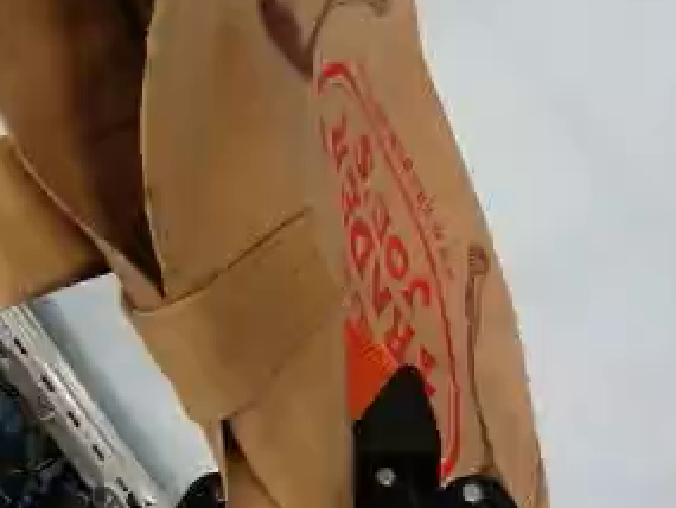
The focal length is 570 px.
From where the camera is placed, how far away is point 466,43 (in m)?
0.62

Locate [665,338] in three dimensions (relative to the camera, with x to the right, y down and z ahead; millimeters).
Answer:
(434, 112, 744)

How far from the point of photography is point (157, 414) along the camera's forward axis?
2.432ft

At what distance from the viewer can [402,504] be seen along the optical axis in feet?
0.40

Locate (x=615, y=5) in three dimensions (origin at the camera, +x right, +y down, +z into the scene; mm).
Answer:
(305, -272, 615)

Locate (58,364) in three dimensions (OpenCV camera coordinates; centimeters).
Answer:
(-30.9, 12.2, 63.0)

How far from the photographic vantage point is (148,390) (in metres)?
0.73

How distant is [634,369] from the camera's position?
75.6cm

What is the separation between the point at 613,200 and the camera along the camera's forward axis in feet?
2.24

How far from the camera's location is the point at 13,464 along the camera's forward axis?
1.959ft

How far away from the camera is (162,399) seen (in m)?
0.74

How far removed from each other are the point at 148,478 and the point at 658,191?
714 mm

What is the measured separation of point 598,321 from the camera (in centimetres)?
73.1
